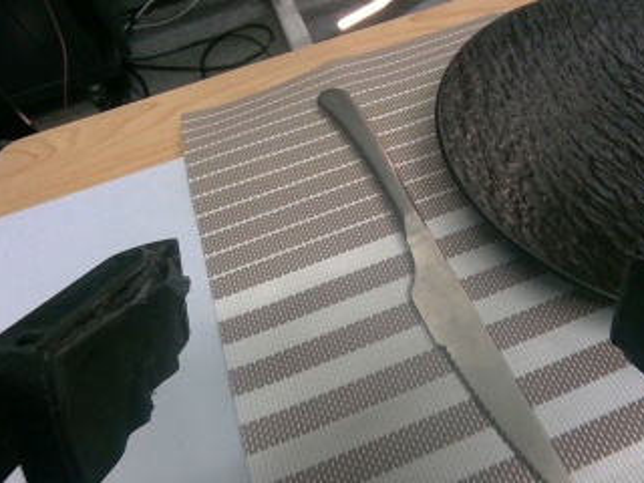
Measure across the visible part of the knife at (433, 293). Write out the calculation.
Actual size ≈ 2.1 cm
Opposite edges: (416, 304), (458, 280)
Apparent size = √((458 − 416)² + (304 − 280)²) = 48 px
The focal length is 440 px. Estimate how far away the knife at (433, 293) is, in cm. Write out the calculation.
Depth = focal length × actual size / apparent size = 440 × 2.1 / 48 = 19.2 cm
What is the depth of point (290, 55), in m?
0.322
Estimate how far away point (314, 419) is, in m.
0.162
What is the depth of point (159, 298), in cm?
7.8
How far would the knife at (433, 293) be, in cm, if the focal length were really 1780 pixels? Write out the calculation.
Depth = focal length × actual size / apparent size = 1780 × 2.1 / 48 = 77.9 cm
